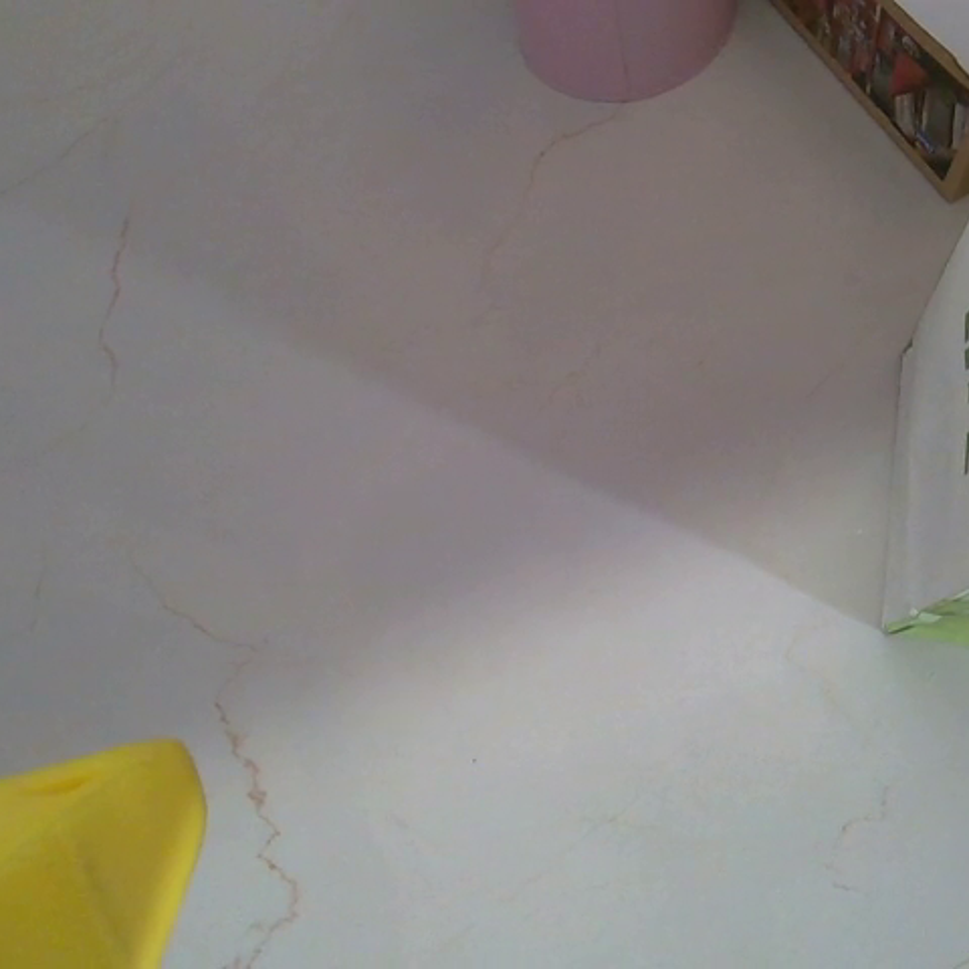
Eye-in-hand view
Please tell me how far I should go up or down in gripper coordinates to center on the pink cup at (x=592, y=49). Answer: 93 mm up
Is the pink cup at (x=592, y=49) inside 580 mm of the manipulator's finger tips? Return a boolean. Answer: True
